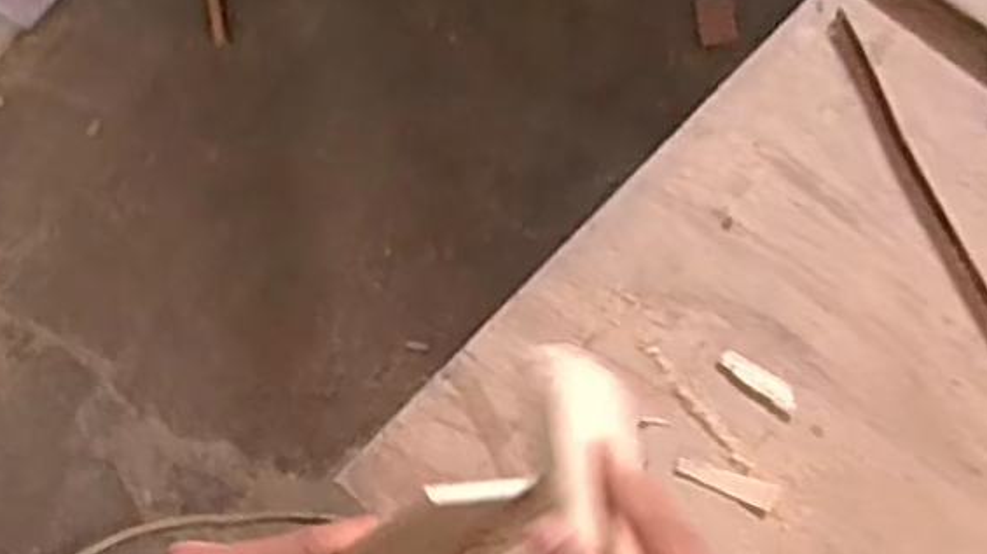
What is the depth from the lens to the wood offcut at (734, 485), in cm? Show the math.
Opposite edges: (674, 466), (778, 505)
True size parallel to the image plane ≈ 7.8 cm
Size in pixels = √((778 − 674)² + (505 − 466)²) = 111 px
Focal length ≈ 1050 px
Depth = focal length × true size ÷ size in pixels = 1050 × 7.8 ÷ 111 = 73.8 cm
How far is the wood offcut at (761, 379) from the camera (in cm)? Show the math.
Opposite edges: (717, 358), (798, 407)
True size parallel to the image plane ≈ 6.7 cm
Size in pixels = √((798 − 717)² + (407 − 358)²) = 95 px
Depth = focal length × true size ÷ size in pixels = 1050 × 6.7 ÷ 95 = 74.1 cm
